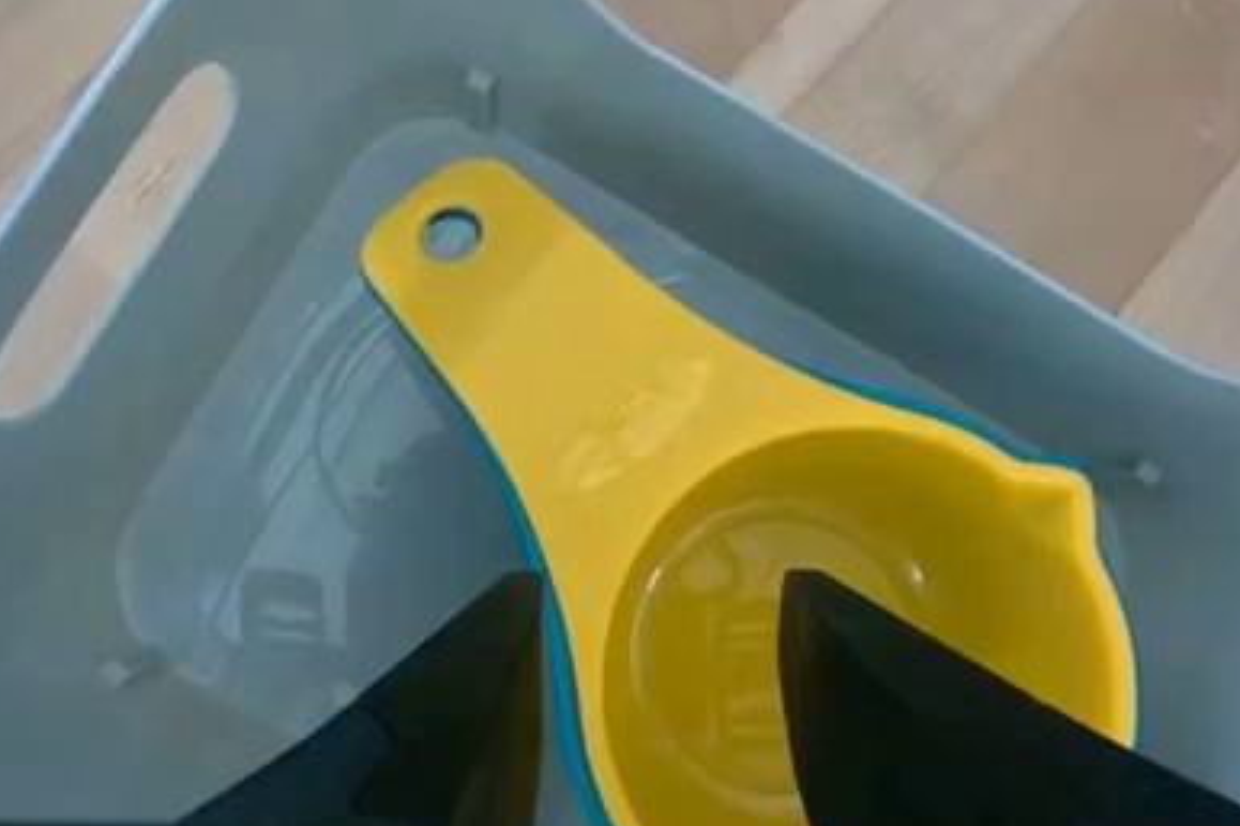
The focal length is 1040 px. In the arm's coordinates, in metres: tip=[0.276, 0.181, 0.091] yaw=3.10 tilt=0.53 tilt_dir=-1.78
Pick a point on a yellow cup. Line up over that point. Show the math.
Yellow cup: at (705, 470)
Spot straight below the gripper: (608, 609)
Gap right in the image ≈ 0.014 m
Gap up in the image ≈ 0.020 m
Image right, in the arm's axes = (cos(yaw), sin(yaw)) = (cos(3.10), sin(3.10)) = (-0.999, 0.042)
Image up, in the arm's axes = (-sin(yaw), cos(yaw)) = (-0.042, -0.999)
Move = gap right × image right + gap up × image up = 0.014 × (-0.999, 0.042) + 0.020 × (-0.042, -0.999) = (-0.015, -0.019) m
Goal = tip + move = (0.276, 0.181) + (-0.015, -0.019) = (0.261, 0.162) m
Length of the move = √((-0.015)² + (-0.019)²) = 0.024 m
Lined up before the move (within 0.02 m)? 0.024 ≥ 0.02, so no
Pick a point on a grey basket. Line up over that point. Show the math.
Grey basket: at (191, 515)
Spot straight below the gripper: (608, 609)
Gap right in the image ≈ -0.072 m
Gap up in the image ≈ 0.018 m
Image right, in the arm's axes = (cos(yaw), sin(yaw)) = (cos(3.10), sin(3.10)) = (-0.999, 0.042)
Image up, in the arm's axes = (-sin(yaw), cos(yaw)) = (-0.042, -0.999)
Move = gap right × image right + gap up × image up = -0.072 × (-0.999, 0.042) + 0.018 × (-0.042, -0.999) = (0.071, -0.021) m
Goal = tip + move = (0.276, 0.181) + (0.071, -0.021) = (0.347, 0.160) m
Length of the move = √(0.071² + (-0.021)²) = 0.074 m
Lined up before the move (within 0.02 m)? 0.074 ≥ 0.02, so no
